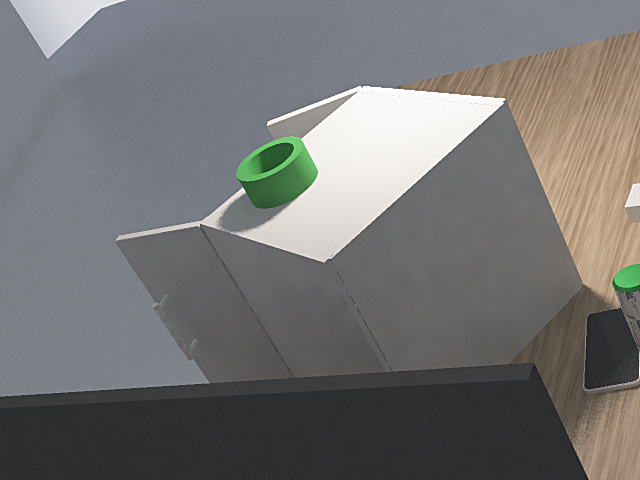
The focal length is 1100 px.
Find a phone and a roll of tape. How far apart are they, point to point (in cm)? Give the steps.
Phone: at (609, 353), depth ≈ 146.2 cm
Roll of tape: at (280, 178), depth ≈ 148.9 cm
Offset across the image ≈ 49.8 cm
Depth offset = 148.9 - 146.2 = 2.7 cm
Distance = √(offset across the image² + depth offset²) = √(49.8² + 2.7²) = 49.9 cm
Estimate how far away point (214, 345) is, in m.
1.737
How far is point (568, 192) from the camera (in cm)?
183.0
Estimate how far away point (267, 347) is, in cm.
169.2
